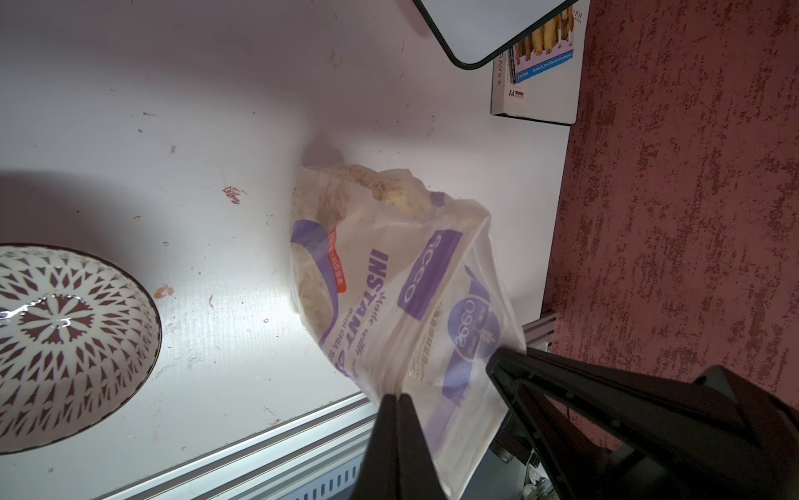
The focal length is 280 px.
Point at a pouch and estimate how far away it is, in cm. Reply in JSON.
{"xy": [390, 281], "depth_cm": 12.8}
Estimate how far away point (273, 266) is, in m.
0.28
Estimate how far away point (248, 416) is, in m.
0.29
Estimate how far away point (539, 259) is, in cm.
56.5
